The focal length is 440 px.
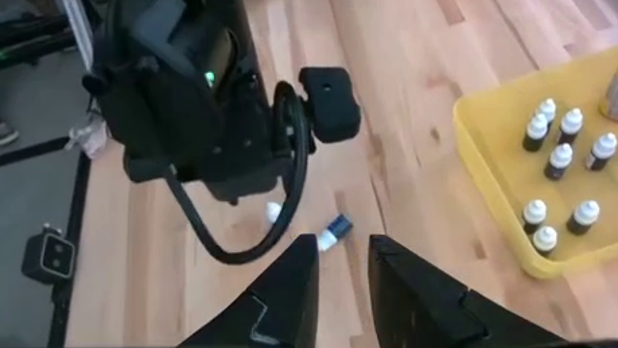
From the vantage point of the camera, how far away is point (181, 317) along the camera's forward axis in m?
0.454

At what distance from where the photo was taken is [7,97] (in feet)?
7.028

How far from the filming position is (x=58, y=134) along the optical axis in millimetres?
1909

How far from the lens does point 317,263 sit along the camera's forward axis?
0.308ft

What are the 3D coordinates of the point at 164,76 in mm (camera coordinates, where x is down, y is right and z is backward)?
(-47, -69, -211)

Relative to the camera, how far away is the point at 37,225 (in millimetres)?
1653

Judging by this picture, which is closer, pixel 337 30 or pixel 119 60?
pixel 119 60

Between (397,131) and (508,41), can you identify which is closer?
(397,131)

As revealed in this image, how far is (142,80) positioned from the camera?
0.213 m

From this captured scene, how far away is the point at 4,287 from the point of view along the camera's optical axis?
152.7 centimetres

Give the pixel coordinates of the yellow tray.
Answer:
(489,147)

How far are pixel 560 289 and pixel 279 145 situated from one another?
0.953ft

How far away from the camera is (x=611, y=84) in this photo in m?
0.436

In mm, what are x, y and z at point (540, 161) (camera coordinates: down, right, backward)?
(-13, 242, -456)

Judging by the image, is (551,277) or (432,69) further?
(432,69)

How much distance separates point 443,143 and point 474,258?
0.138 meters

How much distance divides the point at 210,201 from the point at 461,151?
292 millimetres

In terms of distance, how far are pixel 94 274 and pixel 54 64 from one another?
6.881ft
